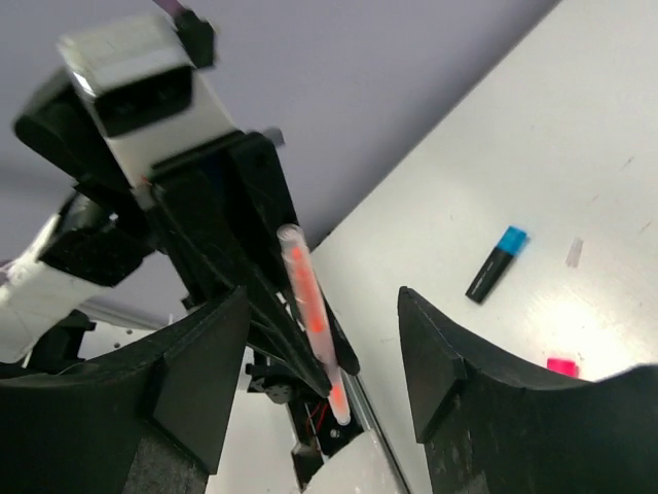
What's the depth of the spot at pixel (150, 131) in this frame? 7.3 in
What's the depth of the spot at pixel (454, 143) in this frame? 25.9 in
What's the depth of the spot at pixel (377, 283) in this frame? 24.9 in
